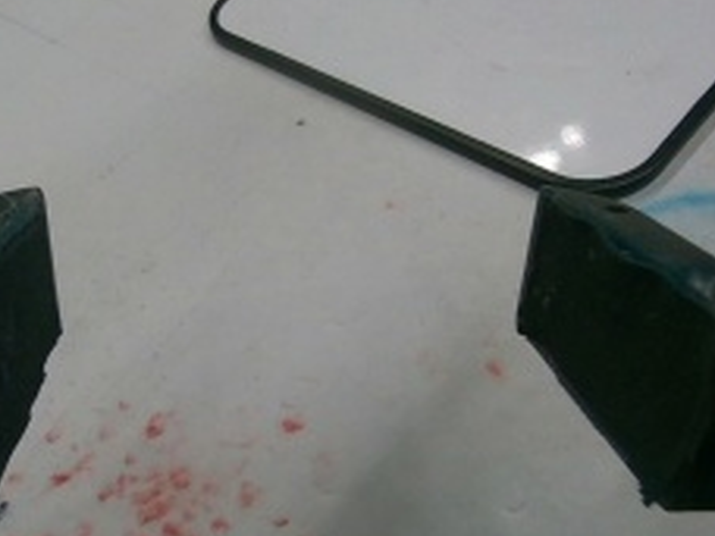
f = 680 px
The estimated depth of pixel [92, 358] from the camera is seventeen centimetres.
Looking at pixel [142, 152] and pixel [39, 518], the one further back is pixel [142, 152].
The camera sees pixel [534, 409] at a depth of fifteen centimetres.
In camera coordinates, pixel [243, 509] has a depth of fourteen centimetres.
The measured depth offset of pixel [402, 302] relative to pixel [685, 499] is eight centimetres.
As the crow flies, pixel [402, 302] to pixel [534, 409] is four centimetres.
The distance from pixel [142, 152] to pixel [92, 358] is seven centimetres.
